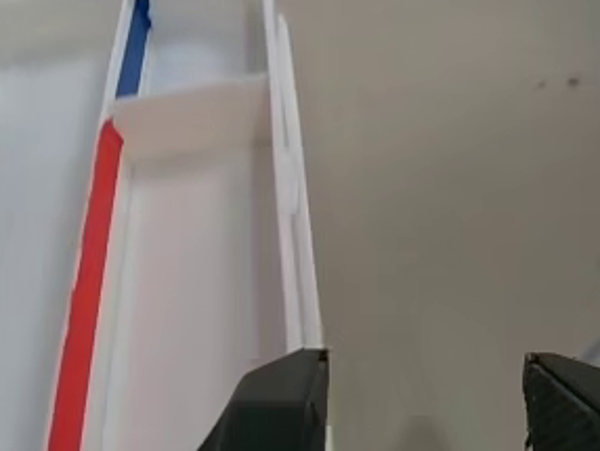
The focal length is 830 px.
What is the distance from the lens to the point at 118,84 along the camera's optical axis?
0.21 metres

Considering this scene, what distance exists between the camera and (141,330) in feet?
0.54

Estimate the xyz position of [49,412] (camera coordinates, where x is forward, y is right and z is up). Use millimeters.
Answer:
(146, -44, -33)

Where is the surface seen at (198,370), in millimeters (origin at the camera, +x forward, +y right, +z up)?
(150, -18, -26)

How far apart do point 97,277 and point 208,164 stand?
42 mm

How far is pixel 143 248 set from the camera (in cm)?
18.2

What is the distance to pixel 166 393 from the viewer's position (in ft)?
0.49

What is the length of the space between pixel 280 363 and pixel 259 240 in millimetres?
84

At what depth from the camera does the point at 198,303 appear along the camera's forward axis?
165 mm

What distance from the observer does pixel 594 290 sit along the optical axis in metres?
0.16

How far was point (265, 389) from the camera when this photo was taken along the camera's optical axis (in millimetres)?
83

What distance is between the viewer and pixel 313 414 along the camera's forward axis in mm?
79

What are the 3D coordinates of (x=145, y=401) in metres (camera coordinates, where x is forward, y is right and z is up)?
(0.149, -0.028, -0.032)

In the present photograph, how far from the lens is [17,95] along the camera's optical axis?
23.7cm

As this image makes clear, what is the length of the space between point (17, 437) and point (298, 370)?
0.09 metres
